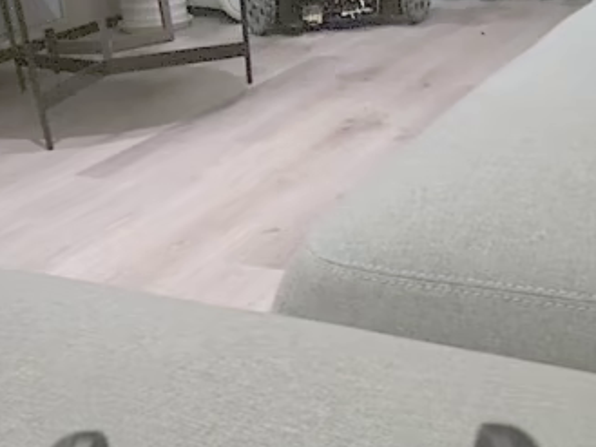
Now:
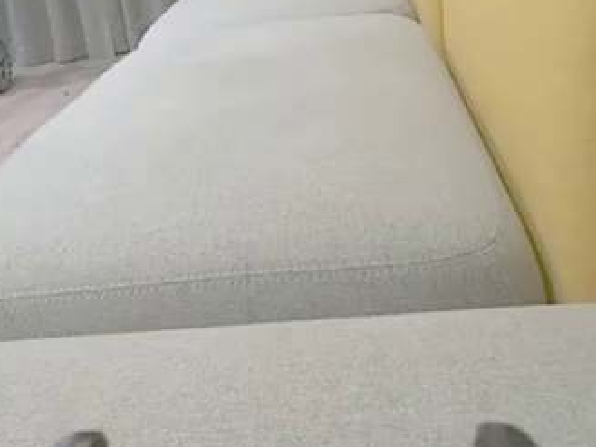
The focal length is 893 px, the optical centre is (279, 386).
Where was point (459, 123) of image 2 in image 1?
out of view
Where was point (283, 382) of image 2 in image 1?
out of view
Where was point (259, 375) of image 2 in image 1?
out of view
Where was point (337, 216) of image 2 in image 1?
out of view
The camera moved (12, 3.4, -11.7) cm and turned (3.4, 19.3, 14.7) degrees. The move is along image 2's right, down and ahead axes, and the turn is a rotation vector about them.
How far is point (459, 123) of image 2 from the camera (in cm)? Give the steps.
Match in image 1: out of view, so can't triangulate
Estimated depth: about 95.4 cm
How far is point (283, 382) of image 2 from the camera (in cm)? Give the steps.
Match in image 1: out of view, so can't triangulate
Estimated depth: about 43.7 cm
